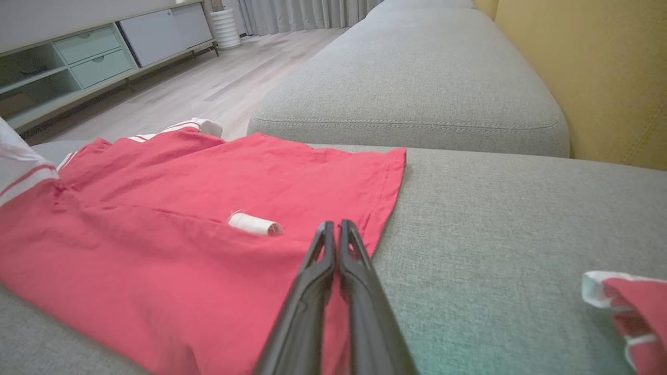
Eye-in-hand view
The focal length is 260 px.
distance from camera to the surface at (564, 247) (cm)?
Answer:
15.4cm
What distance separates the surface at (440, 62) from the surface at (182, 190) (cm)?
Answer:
50.3cm
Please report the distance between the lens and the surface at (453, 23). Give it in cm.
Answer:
75.0cm
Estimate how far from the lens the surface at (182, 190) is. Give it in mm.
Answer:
223mm
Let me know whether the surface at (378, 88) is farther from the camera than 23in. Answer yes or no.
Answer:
No
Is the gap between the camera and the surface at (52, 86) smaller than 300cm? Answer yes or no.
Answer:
Yes
